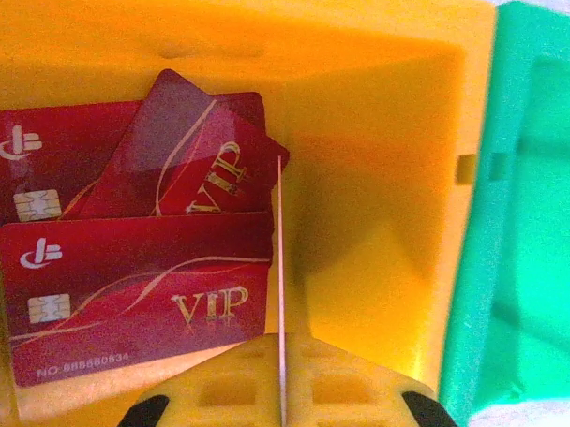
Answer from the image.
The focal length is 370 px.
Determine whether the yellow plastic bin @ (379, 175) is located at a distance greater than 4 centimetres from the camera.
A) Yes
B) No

A

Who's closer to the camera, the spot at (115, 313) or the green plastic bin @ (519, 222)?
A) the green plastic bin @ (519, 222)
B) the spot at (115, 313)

B

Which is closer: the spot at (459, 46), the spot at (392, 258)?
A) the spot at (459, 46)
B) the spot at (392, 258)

A

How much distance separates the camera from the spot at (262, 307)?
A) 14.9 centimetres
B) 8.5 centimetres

A

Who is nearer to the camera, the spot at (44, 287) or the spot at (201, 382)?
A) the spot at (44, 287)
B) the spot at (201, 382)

B

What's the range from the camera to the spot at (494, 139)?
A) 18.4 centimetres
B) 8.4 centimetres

B

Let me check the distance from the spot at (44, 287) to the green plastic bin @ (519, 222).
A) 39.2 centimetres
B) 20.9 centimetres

B

